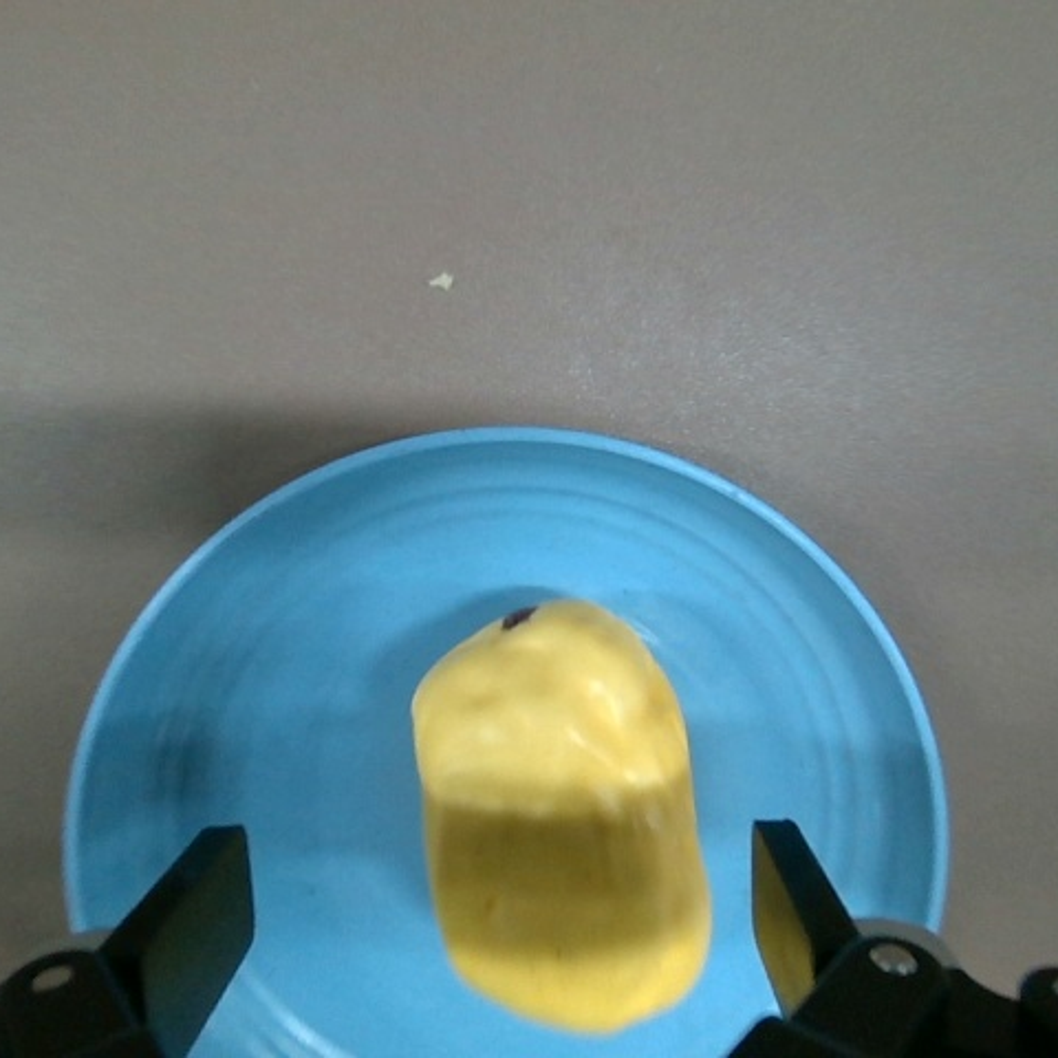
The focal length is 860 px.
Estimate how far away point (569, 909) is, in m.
0.173
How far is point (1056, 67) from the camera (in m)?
0.191
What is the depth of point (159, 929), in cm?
11.6
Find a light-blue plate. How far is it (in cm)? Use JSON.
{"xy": [252, 706], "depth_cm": 19.7}
